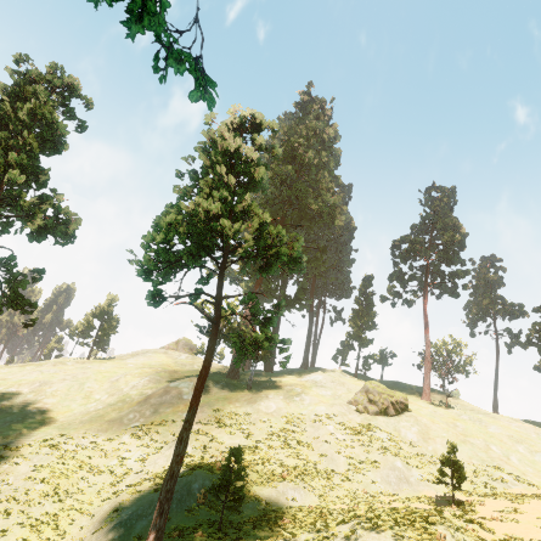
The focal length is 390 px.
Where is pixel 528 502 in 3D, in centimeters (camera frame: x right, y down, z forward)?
(1669, 1488, 2425)

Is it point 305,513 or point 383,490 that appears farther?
point 383,490

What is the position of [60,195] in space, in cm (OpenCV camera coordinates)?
(-1732, -650, 3468)

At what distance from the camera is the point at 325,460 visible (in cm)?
3016

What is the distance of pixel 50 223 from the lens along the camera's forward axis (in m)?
36.8

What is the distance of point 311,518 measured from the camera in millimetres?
21428

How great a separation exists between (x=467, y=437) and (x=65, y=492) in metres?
33.3

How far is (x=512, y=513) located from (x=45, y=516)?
26.7 meters

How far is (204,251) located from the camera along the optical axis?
20382 mm

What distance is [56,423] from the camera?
3768cm

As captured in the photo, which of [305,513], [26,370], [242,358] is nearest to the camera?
[242,358]

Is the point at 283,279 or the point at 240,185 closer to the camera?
the point at 240,185

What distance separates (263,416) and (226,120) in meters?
26.2

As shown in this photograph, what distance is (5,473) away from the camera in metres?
29.4

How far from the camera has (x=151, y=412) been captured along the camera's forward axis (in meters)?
38.7

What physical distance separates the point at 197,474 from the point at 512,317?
64.1 metres

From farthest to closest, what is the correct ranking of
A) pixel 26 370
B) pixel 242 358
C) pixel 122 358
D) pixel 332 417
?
pixel 122 358 → pixel 26 370 → pixel 332 417 → pixel 242 358

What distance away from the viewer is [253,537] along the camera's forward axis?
62.4 ft

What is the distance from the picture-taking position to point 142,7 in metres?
3.95

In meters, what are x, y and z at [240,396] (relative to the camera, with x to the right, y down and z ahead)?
(-2.77, 12.88, 41.85)

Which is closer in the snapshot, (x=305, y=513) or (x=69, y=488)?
(x=305, y=513)

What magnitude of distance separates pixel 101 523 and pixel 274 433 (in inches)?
542

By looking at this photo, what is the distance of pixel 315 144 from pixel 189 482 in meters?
48.7
